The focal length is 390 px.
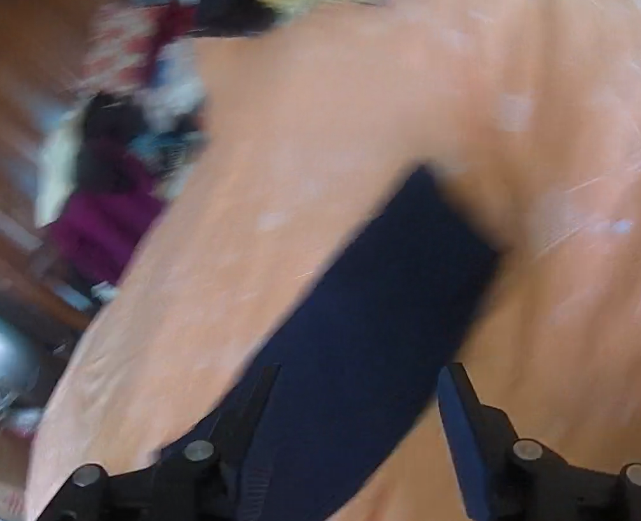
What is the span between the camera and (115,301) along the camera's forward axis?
42.35 inches

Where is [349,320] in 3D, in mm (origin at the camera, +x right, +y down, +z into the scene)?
(24, 49, 322)

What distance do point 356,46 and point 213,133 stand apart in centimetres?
85.5

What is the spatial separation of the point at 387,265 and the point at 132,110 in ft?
4.942

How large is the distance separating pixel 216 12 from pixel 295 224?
1144mm

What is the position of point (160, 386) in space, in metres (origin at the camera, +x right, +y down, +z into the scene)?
(-0.243, 0.183, 0.534)

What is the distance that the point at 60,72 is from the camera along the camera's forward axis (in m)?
1.610

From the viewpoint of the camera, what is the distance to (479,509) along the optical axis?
0.207 feet

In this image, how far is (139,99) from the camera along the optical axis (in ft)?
4.650

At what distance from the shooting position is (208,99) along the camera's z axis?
1191mm

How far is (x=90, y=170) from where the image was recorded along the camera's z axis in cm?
137.3

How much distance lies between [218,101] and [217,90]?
0.038m

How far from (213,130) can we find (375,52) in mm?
911

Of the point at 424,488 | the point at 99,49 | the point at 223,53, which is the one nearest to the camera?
the point at 424,488

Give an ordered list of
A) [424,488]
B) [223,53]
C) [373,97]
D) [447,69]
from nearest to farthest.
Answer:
[424,488], [447,69], [373,97], [223,53]

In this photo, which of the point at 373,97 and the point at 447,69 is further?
the point at 373,97

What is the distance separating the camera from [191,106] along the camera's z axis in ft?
4.199

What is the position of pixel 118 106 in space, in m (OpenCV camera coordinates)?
(-0.846, -0.639, 1.391)

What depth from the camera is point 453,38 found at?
0.315 m

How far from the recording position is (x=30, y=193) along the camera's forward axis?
176.2 centimetres

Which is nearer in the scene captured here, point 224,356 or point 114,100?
point 224,356

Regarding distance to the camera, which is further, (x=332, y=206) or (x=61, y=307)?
(x=61, y=307)

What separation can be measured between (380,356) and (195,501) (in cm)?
23.0
